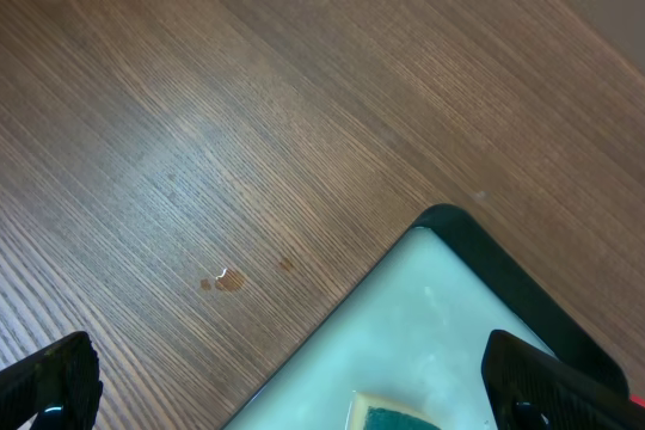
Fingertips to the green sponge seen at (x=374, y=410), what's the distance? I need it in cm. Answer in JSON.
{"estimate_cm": 17.9}

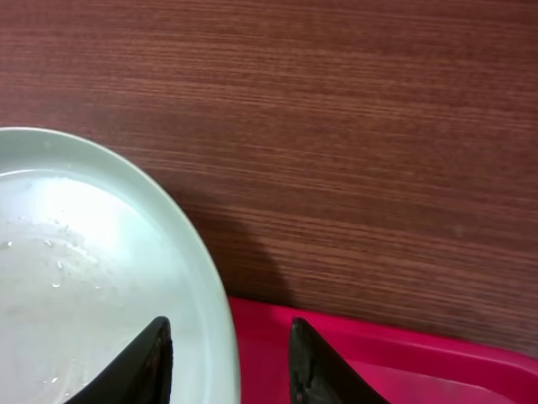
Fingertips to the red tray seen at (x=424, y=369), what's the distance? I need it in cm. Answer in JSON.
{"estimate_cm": 9.2}

